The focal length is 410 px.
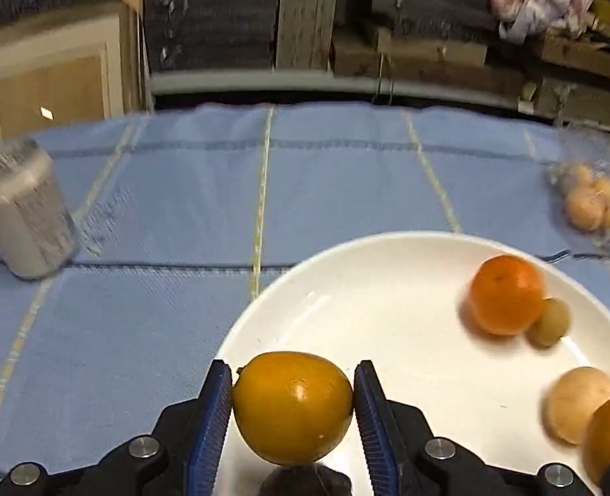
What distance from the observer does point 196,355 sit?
0.723ft

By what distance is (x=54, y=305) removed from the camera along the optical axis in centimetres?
24.0

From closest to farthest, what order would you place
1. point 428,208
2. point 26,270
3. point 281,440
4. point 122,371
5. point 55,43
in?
1. point 281,440
2. point 122,371
3. point 26,270
4. point 428,208
5. point 55,43

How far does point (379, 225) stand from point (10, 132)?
1.251 m

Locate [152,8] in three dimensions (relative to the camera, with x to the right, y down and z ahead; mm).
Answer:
(-437, -704, 972)

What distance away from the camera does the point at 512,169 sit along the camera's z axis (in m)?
0.391

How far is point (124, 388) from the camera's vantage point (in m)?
0.201

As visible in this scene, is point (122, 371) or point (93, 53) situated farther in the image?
point (93, 53)

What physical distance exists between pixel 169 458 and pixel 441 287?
0.690 feet

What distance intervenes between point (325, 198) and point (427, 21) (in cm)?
98.2

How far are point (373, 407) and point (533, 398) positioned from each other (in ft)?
0.529

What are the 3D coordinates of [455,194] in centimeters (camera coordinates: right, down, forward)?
(13.7, -4.9, 35.0)

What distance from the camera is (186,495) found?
0.064m

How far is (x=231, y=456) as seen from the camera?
154 millimetres

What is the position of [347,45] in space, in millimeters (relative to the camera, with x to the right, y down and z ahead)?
(132, -621, 1132)

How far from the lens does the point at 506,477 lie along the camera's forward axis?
0.218 feet

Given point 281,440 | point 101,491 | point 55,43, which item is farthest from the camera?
point 55,43

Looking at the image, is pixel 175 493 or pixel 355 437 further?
pixel 355 437

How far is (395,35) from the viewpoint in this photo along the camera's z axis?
3.425 ft

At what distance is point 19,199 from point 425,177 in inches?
13.25

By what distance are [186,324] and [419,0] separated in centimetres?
113.8

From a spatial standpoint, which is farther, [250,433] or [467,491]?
[250,433]

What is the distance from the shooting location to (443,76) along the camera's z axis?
110.7 centimetres
